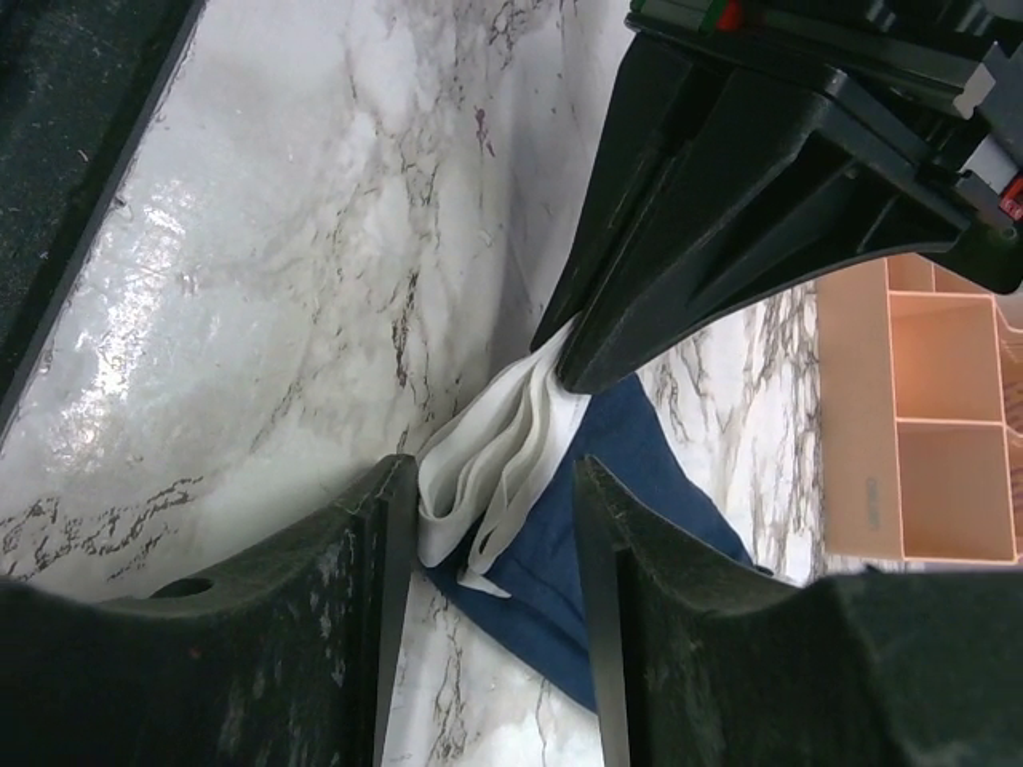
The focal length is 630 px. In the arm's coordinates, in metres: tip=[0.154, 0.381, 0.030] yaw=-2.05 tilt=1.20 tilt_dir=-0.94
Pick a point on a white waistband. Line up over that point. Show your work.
White waistband: at (494, 456)
Spot straight below the gripper: (483, 470)
Error right in the picture ≈ 0.003 m
Error up in the picture ≈ 0.003 m
Picture right, in the arm's axes = (cos(yaw), sin(yaw)) = (cos(-2.05), sin(-2.05)) = (-0.461, -0.887)
Picture up, in the arm's axes = (-sin(yaw), cos(yaw)) = (0.887, -0.461)
Move = error right * picture right + error up * picture up = 0.003 * (-0.461, -0.887) + 0.003 * (0.887, -0.461) = (0.001, -0.004) m
Target = tip + move = (0.154, 0.381) + (0.001, -0.004) = (0.155, 0.377) m
Distance to move = sqrt(0.001^2 + (-0.004)^2) = 0.004 m
Lined up to begin with (within 0.02 m)? 0.004 < 0.02, so yes
